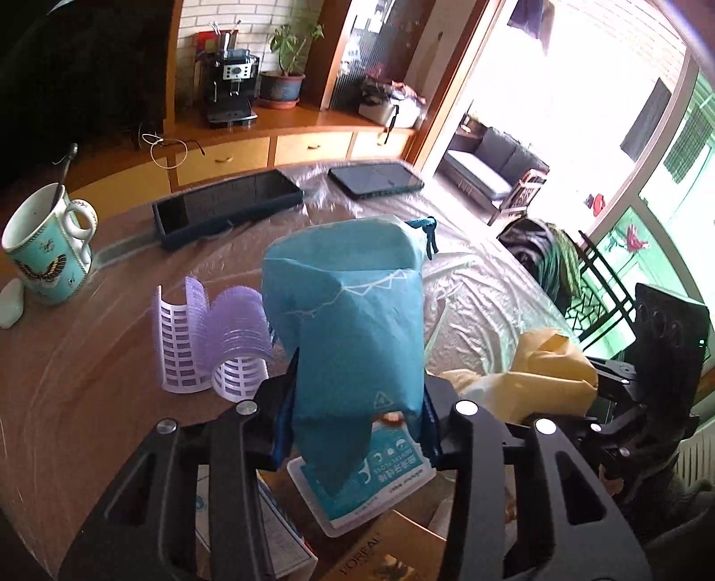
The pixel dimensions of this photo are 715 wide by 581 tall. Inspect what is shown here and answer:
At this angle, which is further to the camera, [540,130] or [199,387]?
[540,130]

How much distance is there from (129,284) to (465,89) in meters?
1.868

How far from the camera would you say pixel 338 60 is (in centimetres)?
110.0

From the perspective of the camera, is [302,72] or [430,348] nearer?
[430,348]

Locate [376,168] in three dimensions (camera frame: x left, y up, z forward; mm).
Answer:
(-33, 185, 384)

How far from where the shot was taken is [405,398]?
0.246 feet

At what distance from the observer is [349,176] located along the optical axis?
0.347 meters

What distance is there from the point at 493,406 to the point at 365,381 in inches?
3.68

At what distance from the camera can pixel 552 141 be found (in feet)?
6.131

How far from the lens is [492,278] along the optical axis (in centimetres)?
31.4

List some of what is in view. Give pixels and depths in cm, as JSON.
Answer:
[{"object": "blue bag", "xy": [344, 313], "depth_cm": 8.7}]

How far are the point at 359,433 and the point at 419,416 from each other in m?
0.020

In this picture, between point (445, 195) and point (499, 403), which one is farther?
point (445, 195)

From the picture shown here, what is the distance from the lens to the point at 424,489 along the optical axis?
15.4 cm

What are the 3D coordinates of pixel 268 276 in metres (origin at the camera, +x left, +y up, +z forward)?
(0.036, 0.006, 0.111)

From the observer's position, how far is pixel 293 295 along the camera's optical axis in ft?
0.339

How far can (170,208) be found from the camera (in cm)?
21.9

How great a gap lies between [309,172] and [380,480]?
1.133ft
